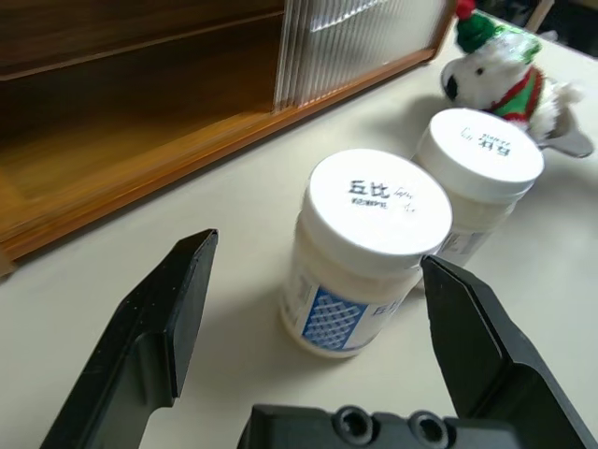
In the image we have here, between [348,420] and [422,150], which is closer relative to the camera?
[348,420]

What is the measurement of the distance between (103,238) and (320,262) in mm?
136

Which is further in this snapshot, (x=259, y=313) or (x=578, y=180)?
(x=578, y=180)

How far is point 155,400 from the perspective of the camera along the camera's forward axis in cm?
7.4

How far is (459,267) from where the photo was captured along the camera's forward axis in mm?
99

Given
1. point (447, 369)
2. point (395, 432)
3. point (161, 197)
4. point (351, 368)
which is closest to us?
point (395, 432)

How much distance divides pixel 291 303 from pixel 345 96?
225 millimetres

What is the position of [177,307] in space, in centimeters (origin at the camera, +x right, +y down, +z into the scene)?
(-2.4, 1.6, 7.3)

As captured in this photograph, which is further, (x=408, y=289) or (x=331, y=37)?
(x=331, y=37)

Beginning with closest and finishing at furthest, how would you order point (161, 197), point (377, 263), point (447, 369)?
point (447, 369), point (377, 263), point (161, 197)

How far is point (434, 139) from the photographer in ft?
0.536

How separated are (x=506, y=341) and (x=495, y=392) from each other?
11 mm

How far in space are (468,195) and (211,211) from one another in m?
0.144

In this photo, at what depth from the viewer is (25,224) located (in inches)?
7.08

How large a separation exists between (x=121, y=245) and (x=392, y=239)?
0.496 feet

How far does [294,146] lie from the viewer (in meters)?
0.278

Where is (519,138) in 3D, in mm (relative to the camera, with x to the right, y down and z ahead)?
(103, -41, 170)

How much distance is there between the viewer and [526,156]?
162 millimetres

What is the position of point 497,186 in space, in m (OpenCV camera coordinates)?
(0.082, -0.016, 0.152)

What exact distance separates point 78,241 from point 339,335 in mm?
151

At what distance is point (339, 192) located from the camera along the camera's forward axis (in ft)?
0.438

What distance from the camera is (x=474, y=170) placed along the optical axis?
0.495ft

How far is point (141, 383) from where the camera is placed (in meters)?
0.069
